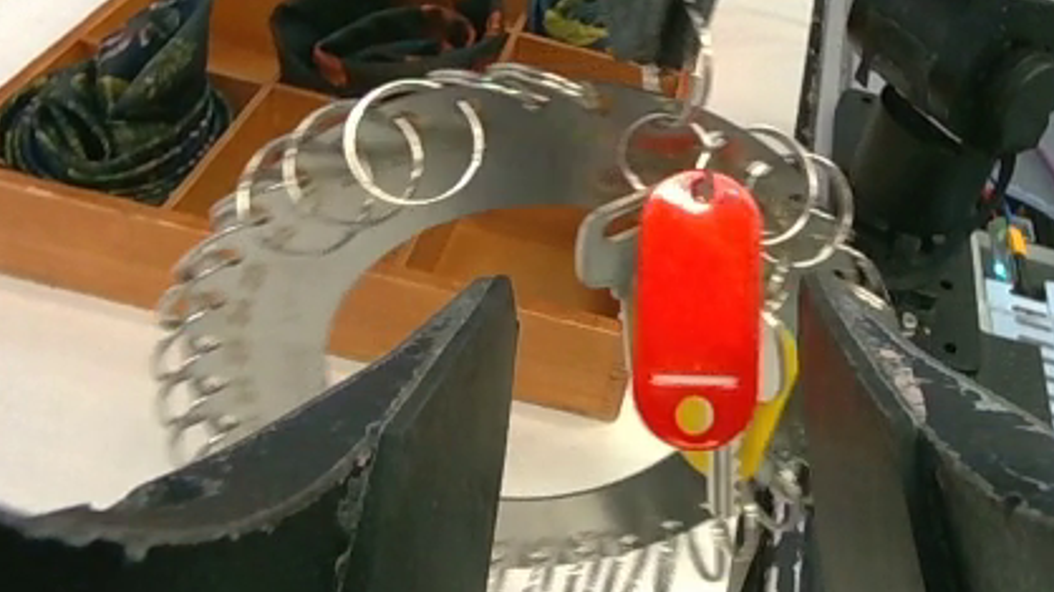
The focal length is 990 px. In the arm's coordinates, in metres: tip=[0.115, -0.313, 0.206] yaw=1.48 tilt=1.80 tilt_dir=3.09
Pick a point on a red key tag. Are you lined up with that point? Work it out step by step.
Red key tag: pixel (694, 331)
Going straight down, the gripper lands at: (631, 390)
Error right in the picture ≈ 0.009 m
Error up in the picture ≈ 0.007 m
Picture right, in the arm's axes = (cos(yaw), sin(yaw)) = (cos(1.48), sin(1.48)) = (0.091, 0.996)
Picture up, in the arm's axes = (-sin(yaw), cos(yaw)) = (-0.996, 0.091)
Move = error right × picture right + error up × picture up = 0.009 × (0.091, 0.996) + 0.007 × (-0.996, 0.091) = (-0.006, 0.010) m
Target = tip + move = (0.115, -0.313) + (-0.006, 0.010) = (0.109, -0.303) m
Length of the move = √((-0.006)² + 0.010²) = 0.012 m
Lined up (within 0.02 m)? 0.012 < 0.02, so yes
